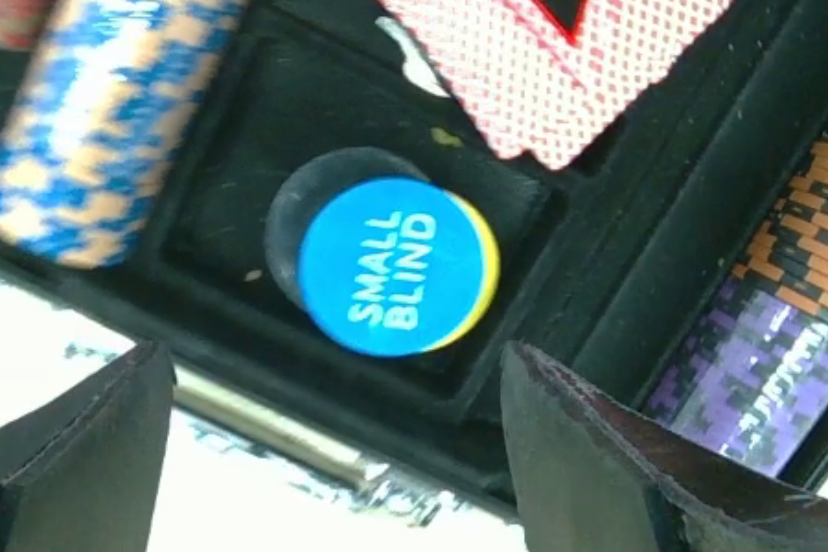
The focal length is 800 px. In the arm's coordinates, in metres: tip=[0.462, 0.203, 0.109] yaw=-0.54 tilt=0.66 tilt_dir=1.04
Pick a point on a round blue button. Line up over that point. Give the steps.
Round blue button: pixel (398, 253)
Spot straight below the gripper: (334, 316)
Offset right in the picture: about 0.017 m
Offset up in the picture: about 0.018 m
Picture right, in the arm's axes = (cos(yaw), sin(yaw)) = (cos(-0.54), sin(-0.54)) = (0.858, -0.514)
Picture up, in the arm's axes = (-sin(yaw), cos(yaw)) = (0.514, 0.858)
Move = offset right * picture right + offset up * picture up = 0.017 * (0.858, -0.514) + 0.018 * (0.514, 0.858) = (0.024, 0.007) m
New position = tip + move = (0.462, 0.203) + (0.024, 0.007) = (0.486, 0.210) m
Distance to move = sqrt(0.024^2 + 0.007^2) = 0.025 m
Lined up to begin with (within 0.02 m)? 0.025 >= 0.02, so no
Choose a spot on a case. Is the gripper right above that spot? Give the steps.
Case: pixel (621, 229)
Spot straight below the gripper: (334, 316)
Offset right in the picture: about 0.083 m
Offset up in the picture: about 0.023 m
Picture right, in the arm's axes = (cos(yaw), sin(yaw)) = (cos(-0.54), sin(-0.54)) = (0.858, -0.514)
Picture up, in the arm's axes = (-sin(yaw), cos(yaw)) = (0.514, 0.858)
Move = offset right * picture right + offset up * picture up = 0.083 * (0.858, -0.514) + 0.023 * (0.514, 0.858) = (0.083, -0.023) m
New position = tip + move = (0.462, 0.203) + (0.083, -0.023) = (0.545, 0.180) m
Distance to move = sqrt(0.083^2 + (-0.023)^2) = 0.086 m
Lined up (within 0.02 m)? 0.086 >= 0.02, so no
